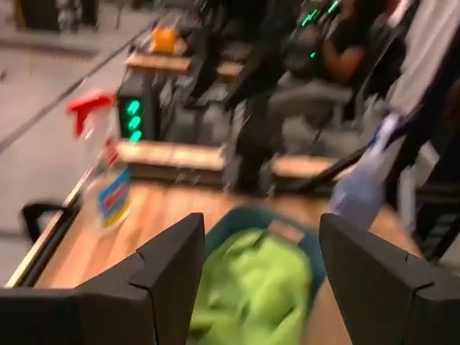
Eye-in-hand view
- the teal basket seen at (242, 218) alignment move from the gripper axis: left 0.3 cm, down 20.8 cm
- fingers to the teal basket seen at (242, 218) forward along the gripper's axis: 39.9 cm
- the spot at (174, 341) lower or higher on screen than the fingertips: lower
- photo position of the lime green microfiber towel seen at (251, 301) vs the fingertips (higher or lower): lower
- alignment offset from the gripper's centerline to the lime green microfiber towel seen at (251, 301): right 0.7 cm, down 23.2 cm
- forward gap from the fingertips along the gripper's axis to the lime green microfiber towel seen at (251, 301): 22.1 cm
